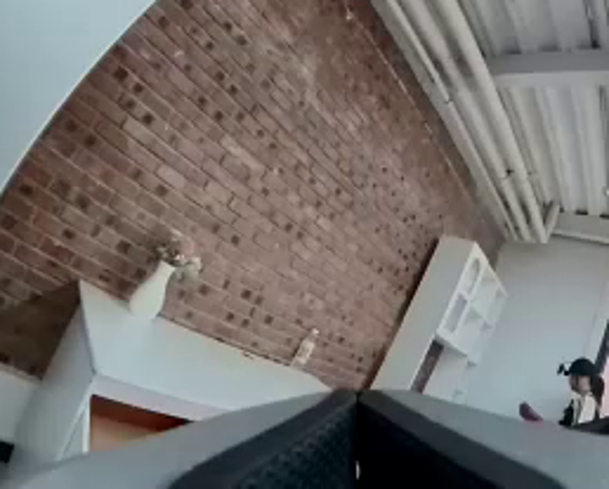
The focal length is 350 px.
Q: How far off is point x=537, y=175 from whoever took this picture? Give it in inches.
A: Around 106.3 inches
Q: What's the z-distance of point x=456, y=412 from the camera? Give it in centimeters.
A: Around 8.8 centimeters
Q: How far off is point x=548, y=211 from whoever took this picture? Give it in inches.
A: Around 116.0 inches
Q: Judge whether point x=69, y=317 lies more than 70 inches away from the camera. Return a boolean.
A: False
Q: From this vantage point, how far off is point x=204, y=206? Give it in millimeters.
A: Around 1396 millimeters
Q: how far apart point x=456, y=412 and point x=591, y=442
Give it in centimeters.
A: Around 3.6 centimeters
